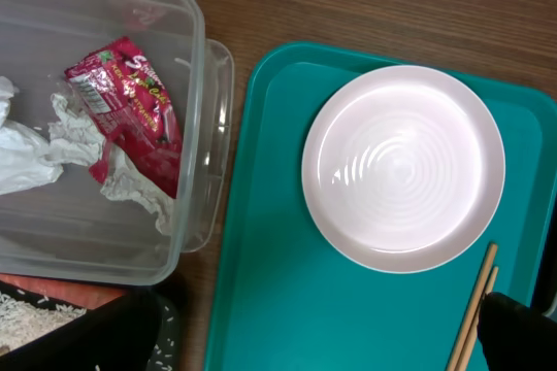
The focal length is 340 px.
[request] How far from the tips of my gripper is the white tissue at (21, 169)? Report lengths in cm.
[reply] I'd put it at 31.2cm.
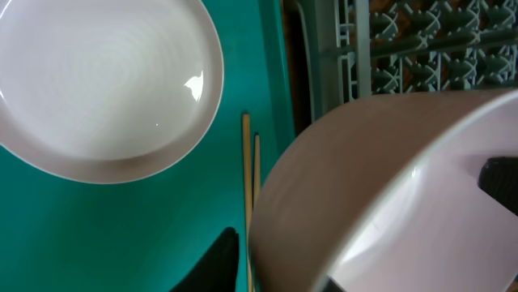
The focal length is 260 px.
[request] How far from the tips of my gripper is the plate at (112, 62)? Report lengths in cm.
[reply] I'd put it at 20.2cm.
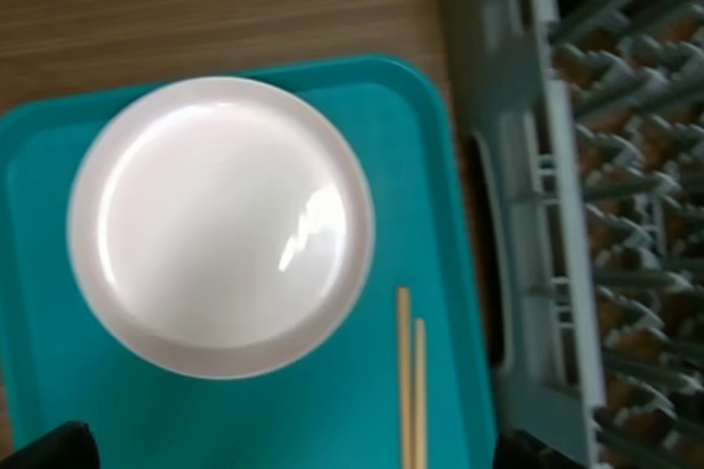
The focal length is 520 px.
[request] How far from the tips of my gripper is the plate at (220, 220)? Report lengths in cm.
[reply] I'd put it at 25.2cm.
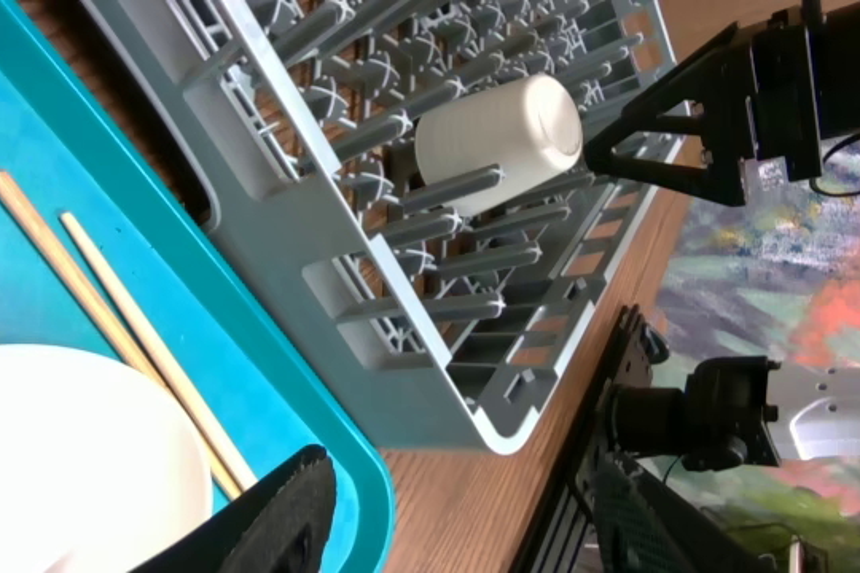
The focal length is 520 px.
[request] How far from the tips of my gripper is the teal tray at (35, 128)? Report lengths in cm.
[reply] I'd put it at 22.8cm.
